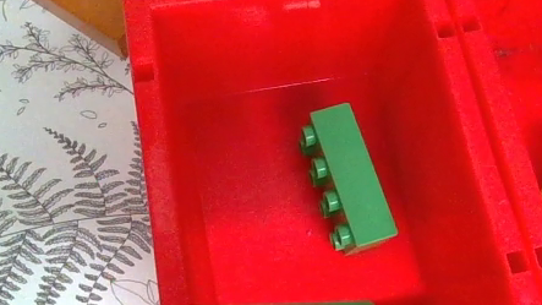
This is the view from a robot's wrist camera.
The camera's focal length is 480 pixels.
which way does the long green plastic brick located at (345, 167) need to move to get to the shallow red plastic tray located at (467, 56)? left or right?
(a) left (b) right
=> b
Moving the long green plastic brick located at (345, 167) toward the shallow red plastic tray located at (467, 56): up or down, as seen in the picture?
(a) down (b) up
=> b
